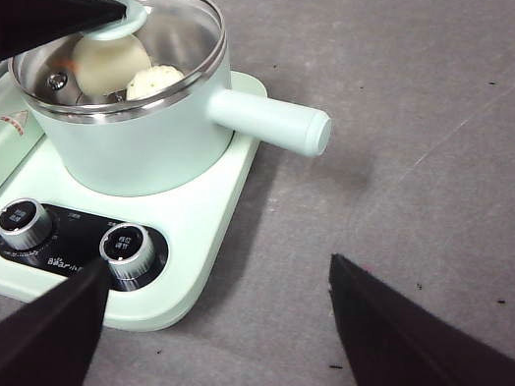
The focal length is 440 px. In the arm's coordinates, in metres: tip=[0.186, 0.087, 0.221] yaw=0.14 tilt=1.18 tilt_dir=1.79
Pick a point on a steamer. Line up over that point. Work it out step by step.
Steamer: at (142, 140)
Where the gripper would land: below the picture
Error right in the picture ~ -0.068 m
Error up in the picture ~ 0.156 m
Picture right, in the arm's axes = (cos(yaw), sin(yaw)) = (cos(0.14), sin(0.14)) = (0.990, 0.140)
Picture up, in the arm's axes = (-sin(yaw), cos(yaw)) = (-0.140, 0.990)
Move = error right * picture right + error up * picture up = -0.068 * (0.990, 0.140) + 0.156 * (-0.140, 0.990) = (-0.089, 0.145) m
Goal = tip + move = (0.186, 0.087) + (-0.089, 0.145) = (0.097, 0.232) m
Length of the move = sqrt((-0.089)**2 + 0.145**2) = 0.170 m
Already lined up (within 0.02 m)? 0.170 >= 0.02, so no
